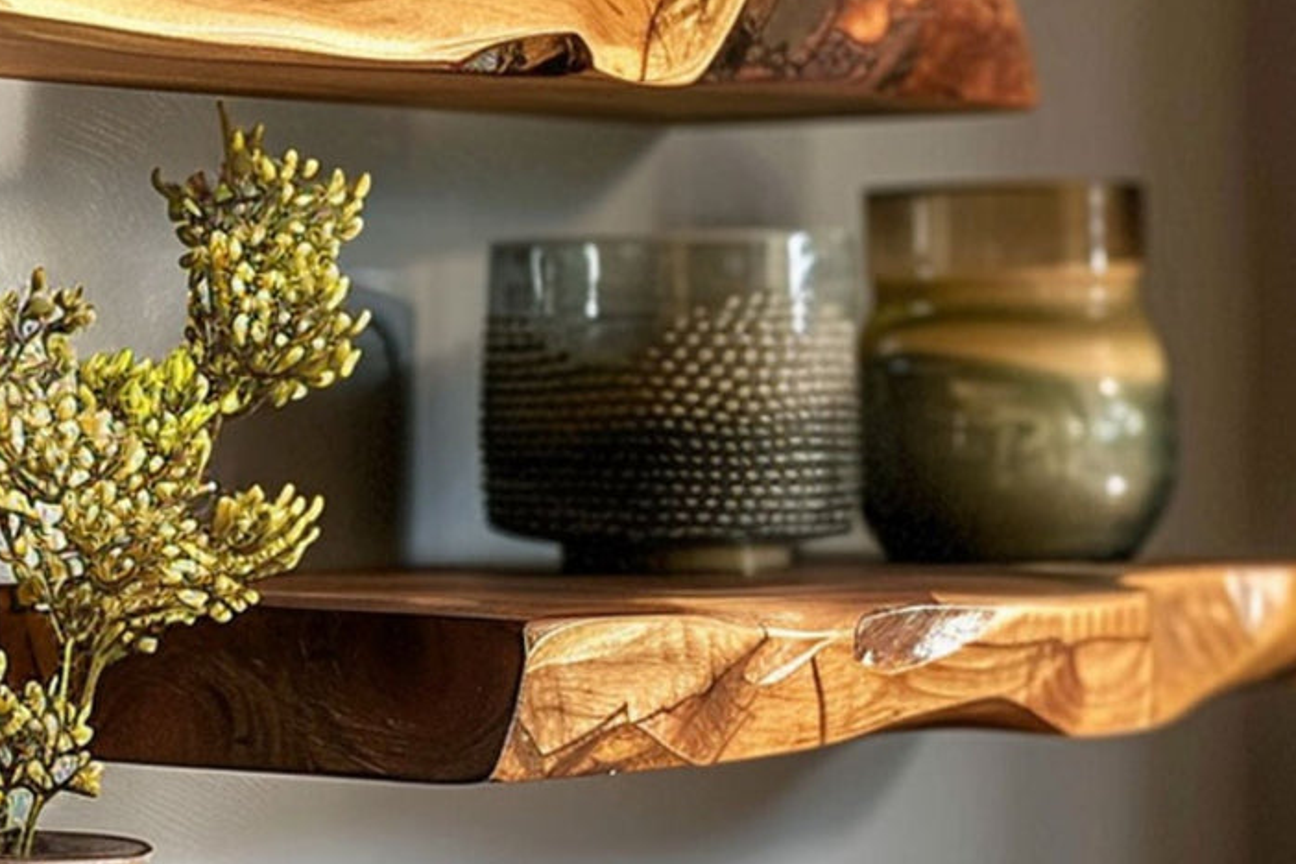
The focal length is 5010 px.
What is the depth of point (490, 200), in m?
2.09
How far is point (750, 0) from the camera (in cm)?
189.1
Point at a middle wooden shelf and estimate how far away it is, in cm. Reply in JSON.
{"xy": [709, 661], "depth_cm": 181.1}
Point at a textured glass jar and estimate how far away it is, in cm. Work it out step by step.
Pixel: (1014, 375)
Endpoints: (1005, 185), (1021, 558)
Size in the image = sqrt((1021 - 1005)^2 + (558 - 185)^2) = 373 px
True size ≈ 16.1 cm
Distance from the camera = focal length * true size / size in the image = 5010 * 16.1 / 373 = 216.2 cm
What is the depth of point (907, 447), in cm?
216.1
